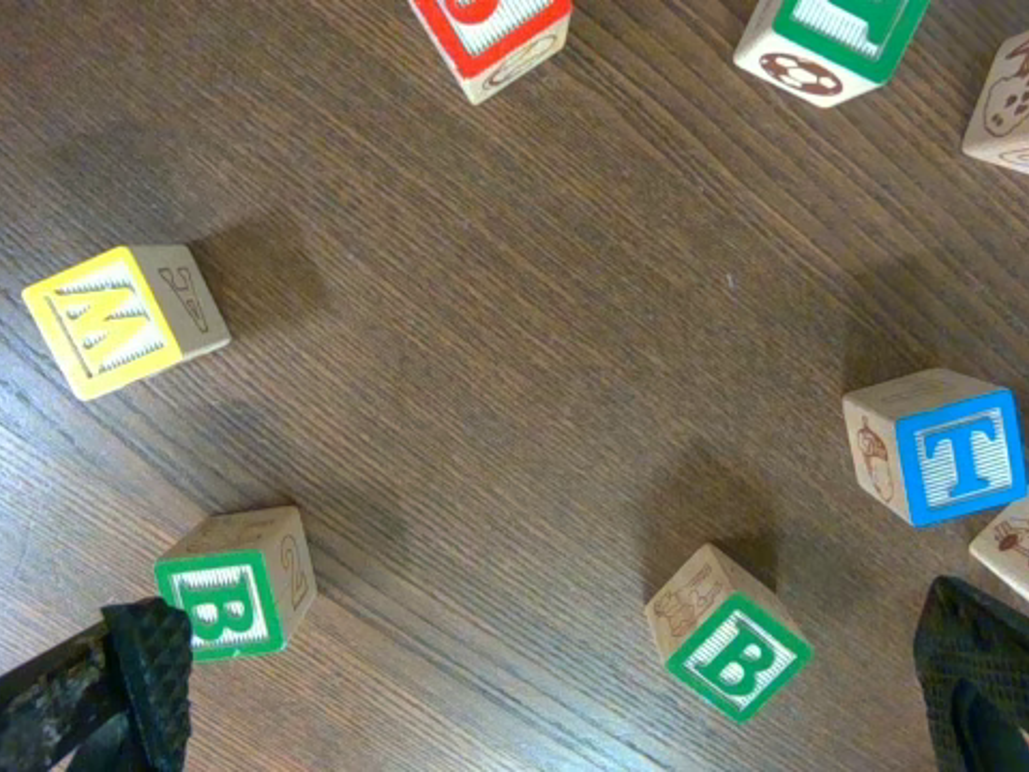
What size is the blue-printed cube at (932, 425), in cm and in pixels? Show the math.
True size ≈ 4.2 cm
Edges: (922, 371), (951, 518)
Size in the image = √((951 − 922)² + (518 − 371)²) = 150 px
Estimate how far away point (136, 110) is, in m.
0.188
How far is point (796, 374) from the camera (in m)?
0.203
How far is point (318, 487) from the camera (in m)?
0.210
